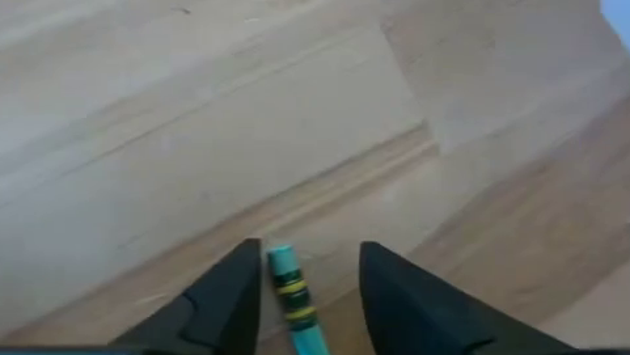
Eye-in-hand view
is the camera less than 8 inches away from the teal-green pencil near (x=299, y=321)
Yes.

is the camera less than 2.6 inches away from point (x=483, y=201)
No.

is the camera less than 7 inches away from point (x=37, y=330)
Yes.

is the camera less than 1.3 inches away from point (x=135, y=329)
No.

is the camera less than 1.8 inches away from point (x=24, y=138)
No.

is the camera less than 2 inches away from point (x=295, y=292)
No.

